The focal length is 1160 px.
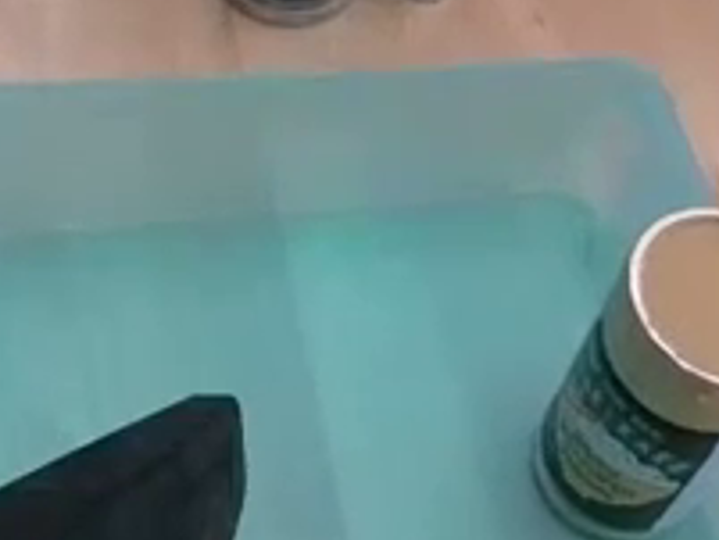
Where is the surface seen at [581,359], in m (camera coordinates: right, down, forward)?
(0.066, 0.026, 0.335)

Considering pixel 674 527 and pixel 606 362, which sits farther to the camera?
pixel 674 527

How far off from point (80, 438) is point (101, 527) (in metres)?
0.305

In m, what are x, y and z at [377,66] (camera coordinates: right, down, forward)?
(0.009, -0.084, 0.484)

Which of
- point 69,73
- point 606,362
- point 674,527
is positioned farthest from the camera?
point 69,73

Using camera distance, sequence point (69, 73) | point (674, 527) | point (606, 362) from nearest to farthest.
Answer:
point (606, 362) < point (674, 527) < point (69, 73)

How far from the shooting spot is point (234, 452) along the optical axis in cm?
11.2

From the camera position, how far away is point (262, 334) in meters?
0.408

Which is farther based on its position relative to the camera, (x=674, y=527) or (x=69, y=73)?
(x=69, y=73)

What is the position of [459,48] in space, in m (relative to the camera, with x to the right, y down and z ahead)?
(0.044, -0.095, 0.495)

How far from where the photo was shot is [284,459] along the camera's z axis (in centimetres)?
38.3

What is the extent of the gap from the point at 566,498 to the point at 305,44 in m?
0.221

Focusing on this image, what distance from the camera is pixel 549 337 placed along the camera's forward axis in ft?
1.375

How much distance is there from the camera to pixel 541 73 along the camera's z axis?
40.1cm

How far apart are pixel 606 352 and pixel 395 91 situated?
0.128 m

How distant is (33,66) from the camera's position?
1.512ft

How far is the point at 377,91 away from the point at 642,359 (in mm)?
143

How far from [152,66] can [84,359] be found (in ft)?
0.428

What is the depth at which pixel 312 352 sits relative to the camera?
0.406 meters

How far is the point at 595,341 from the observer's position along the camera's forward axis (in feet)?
1.063

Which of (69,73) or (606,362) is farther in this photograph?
(69,73)

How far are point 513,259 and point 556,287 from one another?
20 mm

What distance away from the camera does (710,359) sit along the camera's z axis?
289 mm
